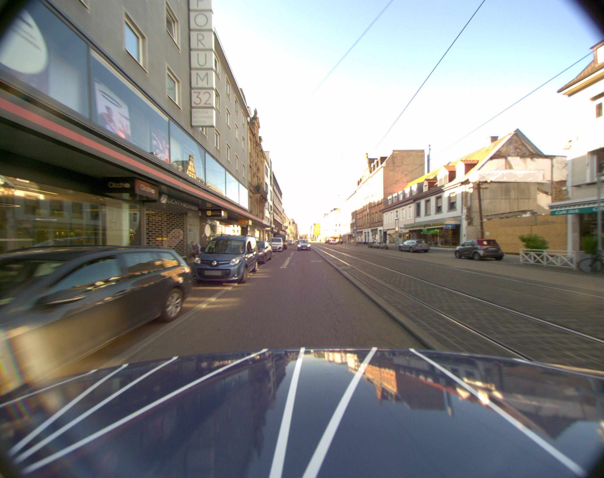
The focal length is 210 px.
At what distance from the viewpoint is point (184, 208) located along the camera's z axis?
34.5 ft

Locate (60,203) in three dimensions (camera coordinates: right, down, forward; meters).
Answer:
(-8.70, -1.37, 7.61)

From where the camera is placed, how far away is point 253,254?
8557 mm

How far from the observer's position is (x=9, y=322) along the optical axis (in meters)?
1.89

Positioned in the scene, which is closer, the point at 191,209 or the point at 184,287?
the point at 184,287

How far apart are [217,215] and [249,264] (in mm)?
6143

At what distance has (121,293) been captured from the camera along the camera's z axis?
3.05m

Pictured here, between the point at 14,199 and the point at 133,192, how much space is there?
172 inches

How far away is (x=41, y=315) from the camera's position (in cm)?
206

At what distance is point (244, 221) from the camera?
20184mm

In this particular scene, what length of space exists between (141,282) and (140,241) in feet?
18.9

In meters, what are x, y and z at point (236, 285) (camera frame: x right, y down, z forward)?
(-2.32, 1.53, 7.42)

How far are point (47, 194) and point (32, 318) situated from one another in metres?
6.79

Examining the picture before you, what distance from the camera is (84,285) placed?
283 centimetres

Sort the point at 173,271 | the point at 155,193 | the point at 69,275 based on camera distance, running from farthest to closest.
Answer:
the point at 155,193 → the point at 173,271 → the point at 69,275

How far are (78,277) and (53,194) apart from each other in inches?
238

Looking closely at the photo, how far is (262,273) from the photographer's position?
35.6 feet

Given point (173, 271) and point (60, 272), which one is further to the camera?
point (173, 271)

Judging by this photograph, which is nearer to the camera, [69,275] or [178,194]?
[69,275]

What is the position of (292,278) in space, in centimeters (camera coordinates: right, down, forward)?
(-47, 160, 914)

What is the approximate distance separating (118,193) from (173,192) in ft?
6.23

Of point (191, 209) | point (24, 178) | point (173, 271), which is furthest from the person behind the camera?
point (191, 209)

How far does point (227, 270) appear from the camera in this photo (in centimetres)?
702
